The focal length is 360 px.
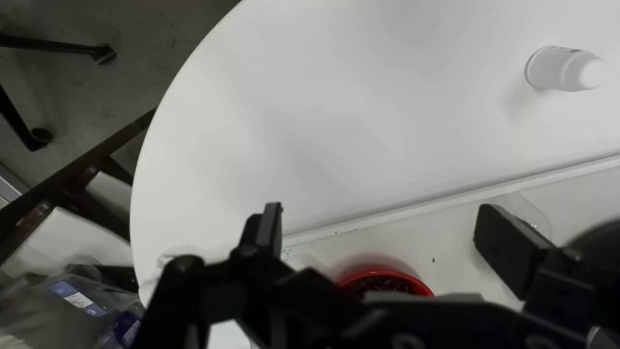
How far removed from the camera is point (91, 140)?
133.3cm

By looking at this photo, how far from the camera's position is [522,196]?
461mm

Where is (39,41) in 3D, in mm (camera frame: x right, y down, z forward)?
(-799, -395, 1052)

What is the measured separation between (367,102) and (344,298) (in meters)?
0.35

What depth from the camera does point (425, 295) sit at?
471 millimetres

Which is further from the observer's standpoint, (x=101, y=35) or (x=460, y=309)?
(x=101, y=35)

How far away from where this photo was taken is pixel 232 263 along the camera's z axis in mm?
112

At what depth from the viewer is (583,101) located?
415 mm

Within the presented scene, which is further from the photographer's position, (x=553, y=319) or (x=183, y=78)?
(x=183, y=78)

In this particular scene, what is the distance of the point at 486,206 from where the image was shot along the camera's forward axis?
155 millimetres

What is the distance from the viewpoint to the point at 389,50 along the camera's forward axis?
394mm

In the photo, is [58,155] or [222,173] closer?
[222,173]

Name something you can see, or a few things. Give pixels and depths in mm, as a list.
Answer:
- linkage (187, 267): 104 mm

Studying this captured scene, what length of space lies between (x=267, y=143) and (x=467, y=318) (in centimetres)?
36.7

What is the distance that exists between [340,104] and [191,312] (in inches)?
13.99

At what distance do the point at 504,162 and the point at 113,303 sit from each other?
0.76 metres

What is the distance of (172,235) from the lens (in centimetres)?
49.6

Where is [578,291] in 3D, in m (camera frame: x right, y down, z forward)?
(0.071, 0.031, 0.094)
